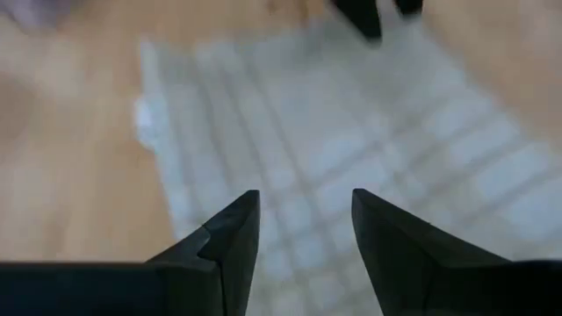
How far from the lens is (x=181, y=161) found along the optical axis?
185mm

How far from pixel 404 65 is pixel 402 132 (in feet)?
0.20

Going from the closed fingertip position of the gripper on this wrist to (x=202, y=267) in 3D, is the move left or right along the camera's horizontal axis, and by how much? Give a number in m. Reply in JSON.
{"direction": "left", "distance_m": 0.025}

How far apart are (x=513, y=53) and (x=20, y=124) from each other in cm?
37.0

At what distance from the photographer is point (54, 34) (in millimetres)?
243

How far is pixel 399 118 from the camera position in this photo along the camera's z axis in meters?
0.19

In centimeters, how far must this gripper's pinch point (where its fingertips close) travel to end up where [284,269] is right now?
6.2

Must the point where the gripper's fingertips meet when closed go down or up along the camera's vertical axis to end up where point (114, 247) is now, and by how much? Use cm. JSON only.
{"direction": "down", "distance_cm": 3.3}

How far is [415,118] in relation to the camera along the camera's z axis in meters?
0.19

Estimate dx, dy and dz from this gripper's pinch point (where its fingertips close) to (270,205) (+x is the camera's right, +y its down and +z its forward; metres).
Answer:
(-0.016, 0.010, 0.061)

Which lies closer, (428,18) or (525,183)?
(525,183)

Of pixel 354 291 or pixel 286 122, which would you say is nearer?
pixel 354 291

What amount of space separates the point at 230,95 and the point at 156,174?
0.07 m

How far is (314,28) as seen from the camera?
23.5cm

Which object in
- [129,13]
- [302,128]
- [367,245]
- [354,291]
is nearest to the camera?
[367,245]

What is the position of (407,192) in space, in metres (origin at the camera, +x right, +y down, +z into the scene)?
(0.076, 0.020, 0.171)

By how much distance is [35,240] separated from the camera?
0.17m

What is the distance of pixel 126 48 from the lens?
23.3cm

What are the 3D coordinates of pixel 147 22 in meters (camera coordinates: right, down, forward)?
(-0.115, -0.118, 0.246)

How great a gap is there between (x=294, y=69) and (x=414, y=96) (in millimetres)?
89

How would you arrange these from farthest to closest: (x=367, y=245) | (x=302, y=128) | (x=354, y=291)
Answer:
(x=302, y=128), (x=354, y=291), (x=367, y=245)

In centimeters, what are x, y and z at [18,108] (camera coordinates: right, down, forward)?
(-19.4, -3.7, 21.0)

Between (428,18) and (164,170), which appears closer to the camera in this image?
(164,170)

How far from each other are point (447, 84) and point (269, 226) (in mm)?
163

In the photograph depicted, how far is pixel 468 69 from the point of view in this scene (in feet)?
0.69

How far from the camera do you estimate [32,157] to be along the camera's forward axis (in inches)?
7.52

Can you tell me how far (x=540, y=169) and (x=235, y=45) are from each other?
227 mm
